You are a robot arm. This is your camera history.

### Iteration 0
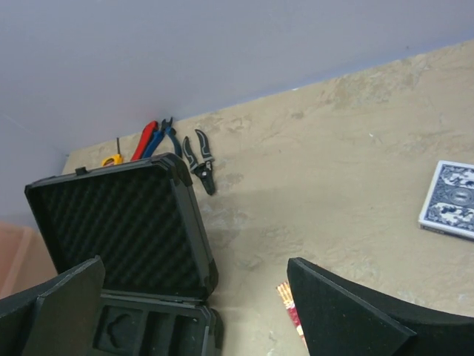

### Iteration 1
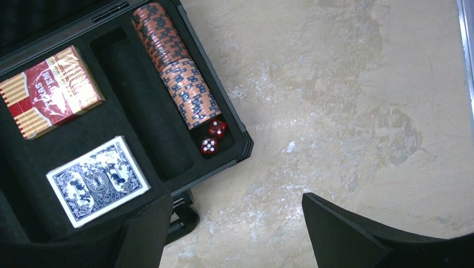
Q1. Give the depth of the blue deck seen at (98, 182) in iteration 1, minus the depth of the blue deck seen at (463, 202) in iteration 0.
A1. -11.9 centimetres

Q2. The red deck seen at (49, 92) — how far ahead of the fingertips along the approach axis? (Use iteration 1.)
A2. 13.7 centimetres

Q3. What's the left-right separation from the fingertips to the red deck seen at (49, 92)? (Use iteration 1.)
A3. 19.8 centimetres to the left

